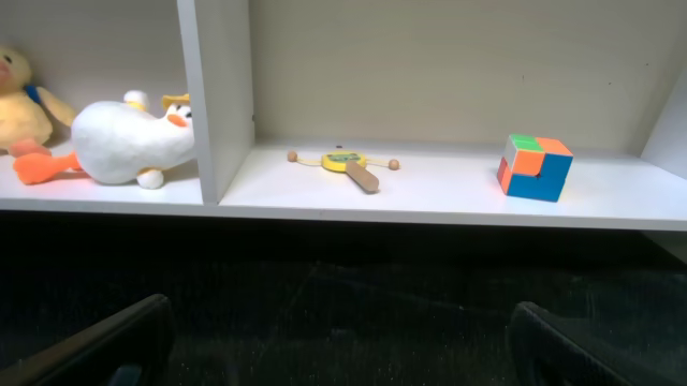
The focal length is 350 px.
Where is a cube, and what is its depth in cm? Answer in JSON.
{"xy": [538, 157], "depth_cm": 33.1}
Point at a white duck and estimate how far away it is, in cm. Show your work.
Pixel: (132, 145)
Opposite edges: (103, 182), (106, 101)
Size in the image = sqrt((106 - 103)**2 + (182 - 101)**2) = 81 px
Actual size ~ 7.2 cm
Distance = focal length * actual size / size in the image = 350 * 7.2 / 81 = 31.1 cm
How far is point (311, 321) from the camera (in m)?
0.313
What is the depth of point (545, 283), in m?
0.370
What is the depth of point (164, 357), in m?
0.093
